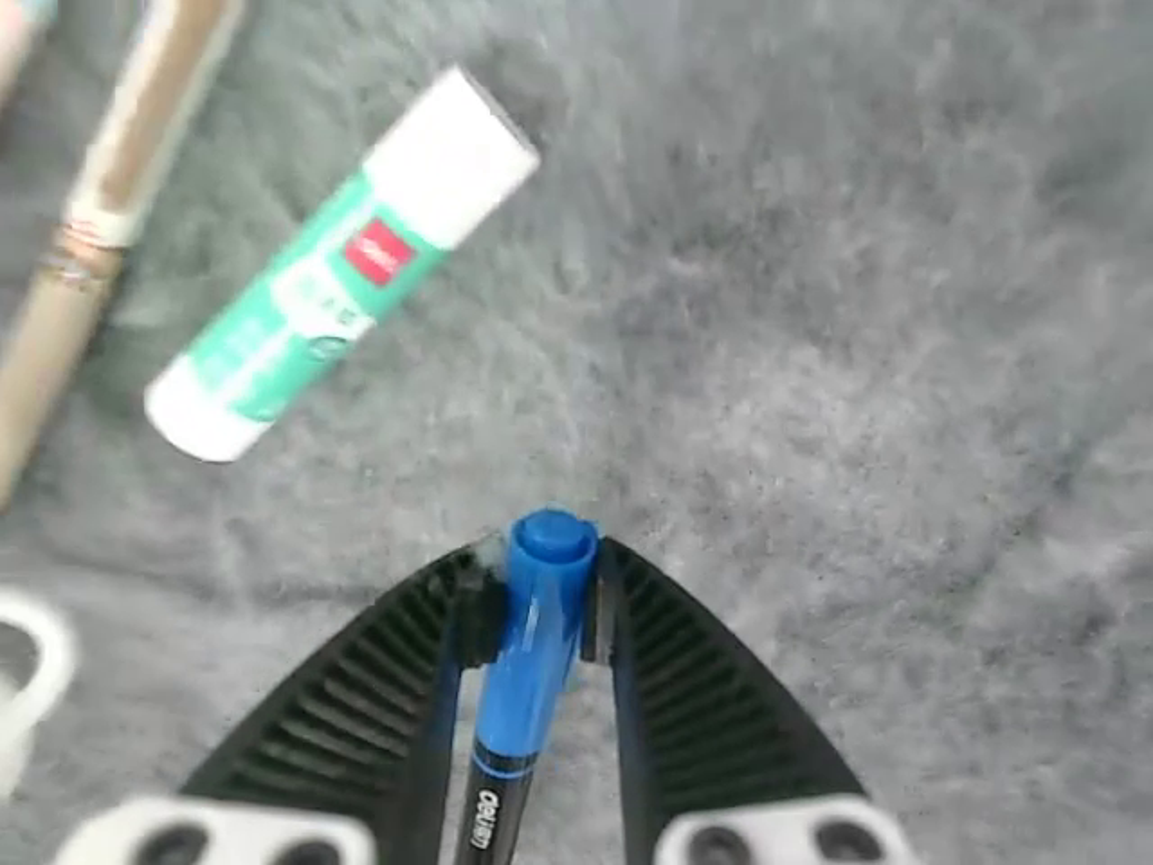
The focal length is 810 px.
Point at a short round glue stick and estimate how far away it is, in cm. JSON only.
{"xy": [334, 269], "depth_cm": 14.0}
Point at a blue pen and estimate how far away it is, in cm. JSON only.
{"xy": [523, 678], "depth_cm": 12.9}
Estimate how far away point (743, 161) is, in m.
0.148
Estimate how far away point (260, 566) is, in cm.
18.3
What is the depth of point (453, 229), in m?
0.138
